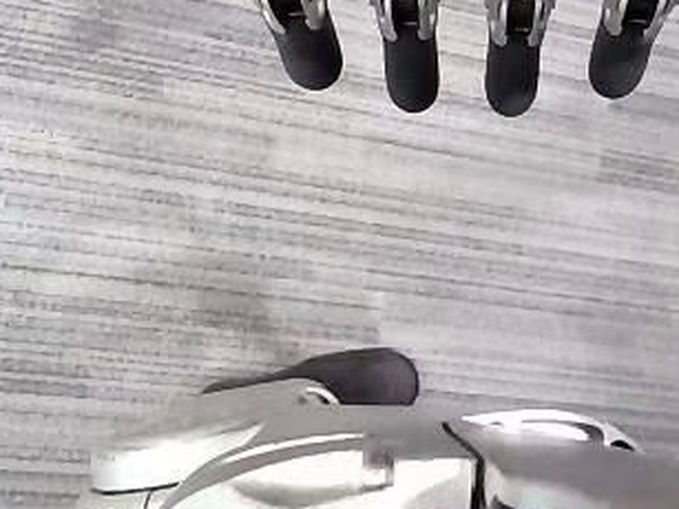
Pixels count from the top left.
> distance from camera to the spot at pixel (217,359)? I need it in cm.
59.0 cm
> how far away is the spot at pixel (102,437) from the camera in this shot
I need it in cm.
57.7 cm
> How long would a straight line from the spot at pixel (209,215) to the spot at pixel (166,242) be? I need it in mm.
39 mm
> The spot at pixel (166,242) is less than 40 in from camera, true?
yep
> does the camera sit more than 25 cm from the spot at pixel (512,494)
nope
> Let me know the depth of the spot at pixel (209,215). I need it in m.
0.602 m
